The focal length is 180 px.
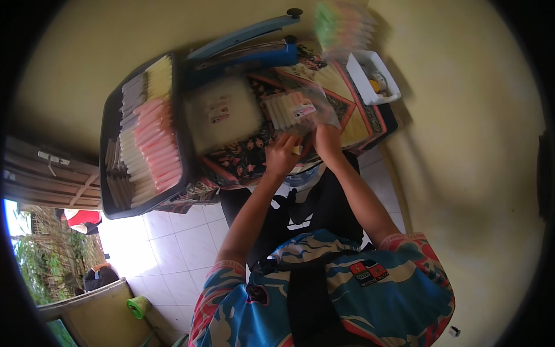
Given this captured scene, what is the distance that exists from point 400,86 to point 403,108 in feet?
0.325

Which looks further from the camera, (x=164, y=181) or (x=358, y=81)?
(x=358, y=81)

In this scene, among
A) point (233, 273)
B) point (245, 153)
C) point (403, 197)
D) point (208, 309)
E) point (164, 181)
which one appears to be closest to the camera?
point (208, 309)

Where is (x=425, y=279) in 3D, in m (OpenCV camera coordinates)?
(0.219, 0.157, 0.159)

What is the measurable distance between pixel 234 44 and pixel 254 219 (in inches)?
19.91

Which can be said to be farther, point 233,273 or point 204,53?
point 204,53

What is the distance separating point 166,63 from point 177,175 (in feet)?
1.263

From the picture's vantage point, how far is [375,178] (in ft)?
3.130

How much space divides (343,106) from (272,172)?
0.320 meters

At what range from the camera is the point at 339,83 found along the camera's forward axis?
21.38 inches

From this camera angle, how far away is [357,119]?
1.667ft

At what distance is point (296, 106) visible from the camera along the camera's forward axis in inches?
19.88

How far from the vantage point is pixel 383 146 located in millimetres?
847

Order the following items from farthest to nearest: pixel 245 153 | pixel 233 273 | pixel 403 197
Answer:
pixel 403 197
pixel 245 153
pixel 233 273

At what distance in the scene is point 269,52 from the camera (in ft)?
1.588

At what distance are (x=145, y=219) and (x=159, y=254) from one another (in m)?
0.307

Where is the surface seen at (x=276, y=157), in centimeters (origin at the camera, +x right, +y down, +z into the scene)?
(-0.3, -3.9, 42.9)

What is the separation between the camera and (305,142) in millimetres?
501

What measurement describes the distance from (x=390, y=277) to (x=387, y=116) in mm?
548

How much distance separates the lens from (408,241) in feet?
0.957

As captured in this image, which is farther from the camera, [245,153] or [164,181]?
[245,153]

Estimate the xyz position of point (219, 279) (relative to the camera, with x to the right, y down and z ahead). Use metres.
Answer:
(-0.118, 0.215, 0.305)

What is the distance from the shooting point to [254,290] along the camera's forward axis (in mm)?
244
